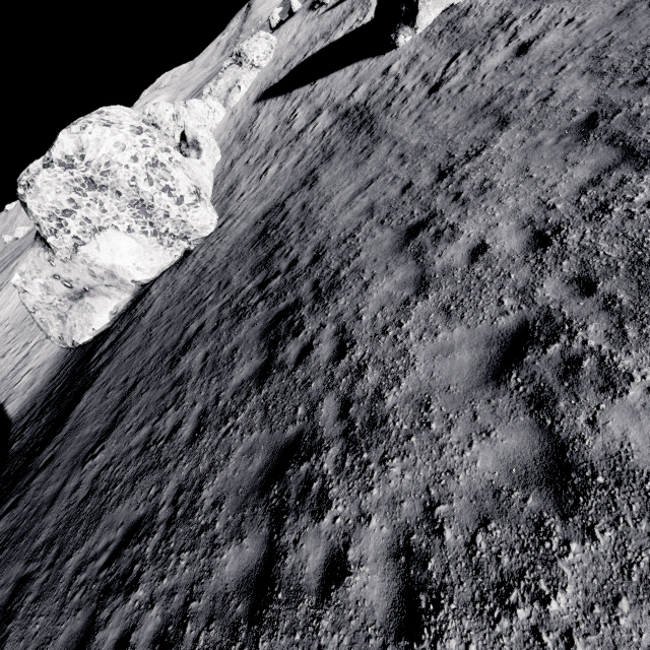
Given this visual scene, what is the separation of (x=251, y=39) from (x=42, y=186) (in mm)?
29486

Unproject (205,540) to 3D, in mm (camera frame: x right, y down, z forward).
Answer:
(-2057, 3720, 5602)

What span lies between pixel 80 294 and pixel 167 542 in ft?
56.4

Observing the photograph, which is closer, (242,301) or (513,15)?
(242,301)

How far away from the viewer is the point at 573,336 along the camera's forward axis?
14.4 ft

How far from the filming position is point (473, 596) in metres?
3.31

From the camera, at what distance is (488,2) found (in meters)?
15.6

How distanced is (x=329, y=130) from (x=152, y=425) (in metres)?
16.1

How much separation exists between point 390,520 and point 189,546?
151 inches

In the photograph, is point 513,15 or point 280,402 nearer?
point 280,402

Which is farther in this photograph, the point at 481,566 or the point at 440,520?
the point at 440,520

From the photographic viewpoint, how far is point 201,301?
43.1 feet

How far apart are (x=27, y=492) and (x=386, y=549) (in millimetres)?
13852

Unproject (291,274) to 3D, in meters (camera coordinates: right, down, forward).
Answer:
(-1.03, -1.56, 10.10)

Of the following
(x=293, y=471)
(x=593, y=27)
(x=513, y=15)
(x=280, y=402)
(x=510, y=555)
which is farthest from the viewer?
(x=513, y=15)

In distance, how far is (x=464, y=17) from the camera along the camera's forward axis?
16.1 m

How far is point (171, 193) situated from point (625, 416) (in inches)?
725

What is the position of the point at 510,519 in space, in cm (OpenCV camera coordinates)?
(202, 212, 354)

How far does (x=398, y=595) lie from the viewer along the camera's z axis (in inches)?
144

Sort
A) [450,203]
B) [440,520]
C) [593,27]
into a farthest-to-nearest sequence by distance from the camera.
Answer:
[593,27]
[450,203]
[440,520]

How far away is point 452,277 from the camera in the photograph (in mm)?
6270

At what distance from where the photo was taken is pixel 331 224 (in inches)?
420

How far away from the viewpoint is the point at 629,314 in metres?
4.18
